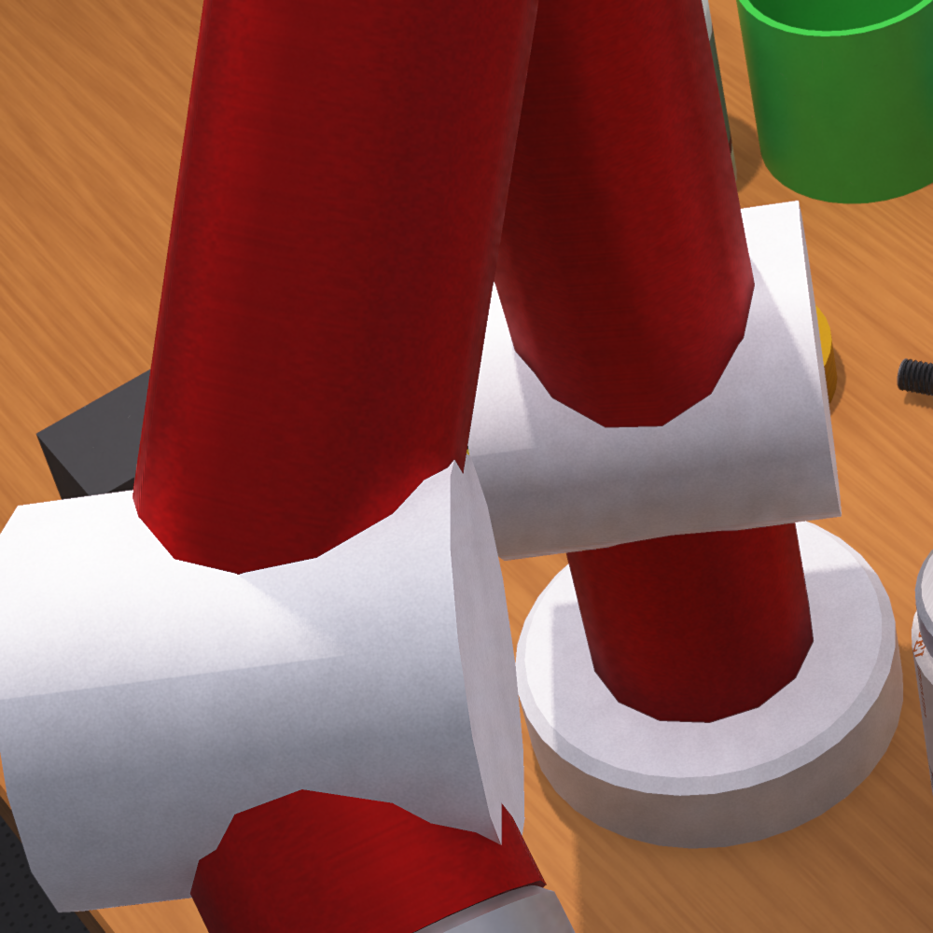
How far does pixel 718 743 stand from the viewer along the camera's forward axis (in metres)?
1.055

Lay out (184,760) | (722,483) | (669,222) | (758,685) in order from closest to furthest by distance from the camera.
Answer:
(184,760) < (669,222) < (722,483) < (758,685)

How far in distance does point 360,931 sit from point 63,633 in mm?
92

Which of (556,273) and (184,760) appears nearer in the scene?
(184,760)

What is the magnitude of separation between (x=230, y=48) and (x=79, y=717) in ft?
0.489

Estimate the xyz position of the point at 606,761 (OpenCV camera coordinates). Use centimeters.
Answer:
(4.5, 9.4, 105.8)

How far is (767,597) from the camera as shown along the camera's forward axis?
3.399 feet

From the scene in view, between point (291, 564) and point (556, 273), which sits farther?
point (556, 273)

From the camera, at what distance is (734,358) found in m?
0.956

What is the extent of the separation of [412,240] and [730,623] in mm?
342

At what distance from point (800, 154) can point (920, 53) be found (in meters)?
0.064

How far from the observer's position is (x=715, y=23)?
137.2 cm

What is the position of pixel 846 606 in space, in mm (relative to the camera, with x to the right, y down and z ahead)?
(124, 46, 1085)

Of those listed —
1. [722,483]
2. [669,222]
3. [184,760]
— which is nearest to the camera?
[184,760]

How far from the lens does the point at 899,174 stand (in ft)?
4.159

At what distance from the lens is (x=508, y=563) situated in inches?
46.32

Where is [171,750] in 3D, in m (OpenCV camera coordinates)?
(-0.064, 0.062, 0.722)

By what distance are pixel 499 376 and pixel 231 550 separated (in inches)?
9.88

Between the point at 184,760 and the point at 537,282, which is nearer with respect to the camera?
the point at 184,760

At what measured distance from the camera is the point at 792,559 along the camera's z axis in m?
1.044

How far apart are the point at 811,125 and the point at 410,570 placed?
0.576 m

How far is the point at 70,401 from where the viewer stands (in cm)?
128.1

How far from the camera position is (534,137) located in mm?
848
